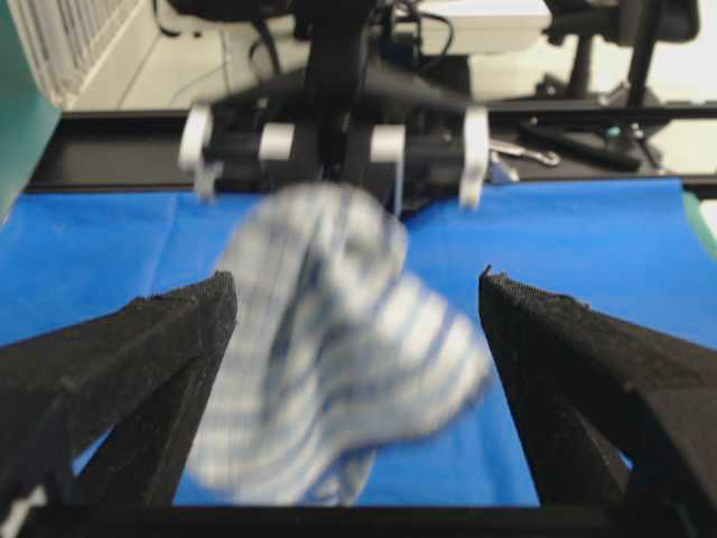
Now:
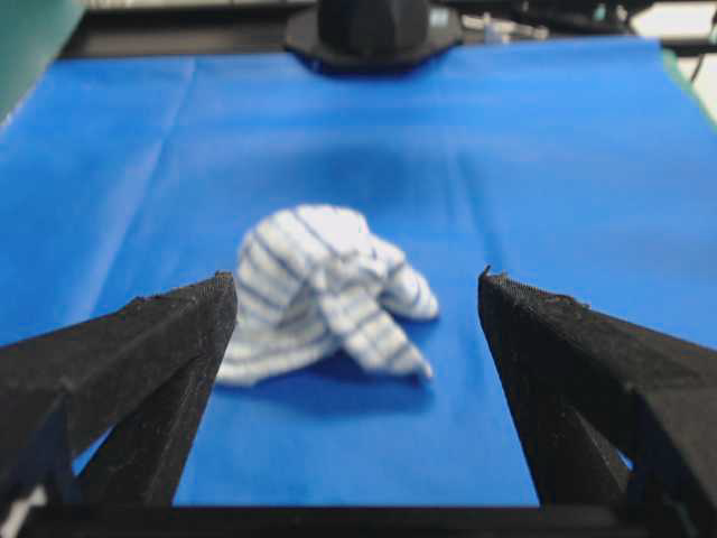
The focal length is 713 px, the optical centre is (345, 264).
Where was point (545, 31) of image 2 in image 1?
[554, 158]
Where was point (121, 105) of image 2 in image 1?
[94, 259]
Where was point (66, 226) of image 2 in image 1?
hidden
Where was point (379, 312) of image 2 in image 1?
out of view
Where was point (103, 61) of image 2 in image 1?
[77, 191]
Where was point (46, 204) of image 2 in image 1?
hidden
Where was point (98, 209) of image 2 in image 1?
hidden
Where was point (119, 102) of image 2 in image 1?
[92, 254]
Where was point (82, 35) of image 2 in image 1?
[57, 146]
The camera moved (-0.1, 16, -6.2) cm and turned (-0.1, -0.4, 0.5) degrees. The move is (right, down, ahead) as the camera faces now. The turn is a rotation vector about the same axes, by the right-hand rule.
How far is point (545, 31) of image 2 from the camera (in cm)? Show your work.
In image 1: (554, 158)
Lens distortion: small
Corrected for the turn = (554, 158) rotated by (0.1, 0.4, -0.5) degrees = (559, 155)
Shift in y = 155 − 31 = 124 px
Pixels from centre = 155 − 264 = -109 px
Depth = (focal length × move down − pixels from centre × move ahead) ÷ shift = (713 × 16 − (-109) × (-6.2)) ÷ 124 = (11408 − 675.8) ÷ 124 = 10732.2 ÷ 124 = 86.6 cm
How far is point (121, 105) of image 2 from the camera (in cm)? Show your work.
In image 1: (94, 259)
Lens distortion: small
Corrected for the turn = (94, 259) rotated by (0.1, 0.4, -0.5) degrees = (100, 260)
Shift in y = 260 − 105 = 155 px
Pixels from centre = 260 − 264 = -4 px
Depth = (focal length × move down − pixels from centre × move ahead) ÷ shift = (713 × 16 − (-4) × (-6.2)) ÷ 155 = (11408 − 24.8) ÷ 155 = 11383.2 ÷ 155 = 73.4 cm
